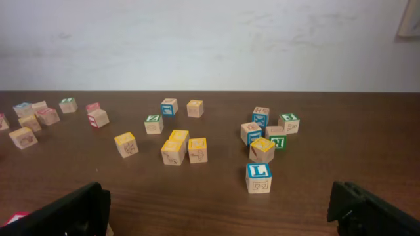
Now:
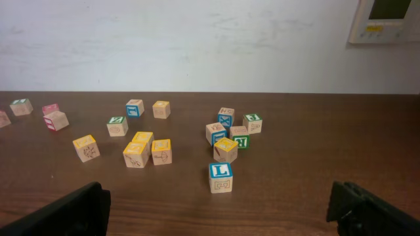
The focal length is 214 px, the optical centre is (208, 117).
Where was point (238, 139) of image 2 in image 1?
[275, 140]
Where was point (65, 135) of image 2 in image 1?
[106, 132]
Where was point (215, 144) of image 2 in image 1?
[251, 144]
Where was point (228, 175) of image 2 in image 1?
[266, 175]
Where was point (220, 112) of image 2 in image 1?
[254, 111]
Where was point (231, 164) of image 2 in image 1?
[269, 164]
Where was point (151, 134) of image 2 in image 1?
[187, 132]
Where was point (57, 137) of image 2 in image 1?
[99, 133]
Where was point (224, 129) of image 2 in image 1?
[259, 129]
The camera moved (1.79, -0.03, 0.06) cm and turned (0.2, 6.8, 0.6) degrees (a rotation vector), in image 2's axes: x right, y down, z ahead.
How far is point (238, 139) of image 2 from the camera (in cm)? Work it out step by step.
In image 1: (275, 140)
Lens distortion: small
Without the rotation = (275, 140) rotated by (-0.2, -6.8, -0.6) degrees = (248, 140)
Disparity in x = 248 − 238 = 10 px
Pixels from centre = 248 − 208 = 40 px
Depth = (focal length × move right − pixels from centre × move ahead) / disparity = (214 × 1.79 − 40 × 0.06) / 10 = (383.06 − 2.4) / 10 = 380.66 / 10 = 38.1 cm
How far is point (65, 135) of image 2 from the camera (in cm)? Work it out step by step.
In image 1: (106, 132)
Lens distortion: small
Without the rotation = (106, 132) rotated by (-0.2, -6.8, -0.6) degrees = (73, 135)
Disparity in x = 73 − 65 = 8 px, too small to triangulate
Depth ≈ 44.1 cm
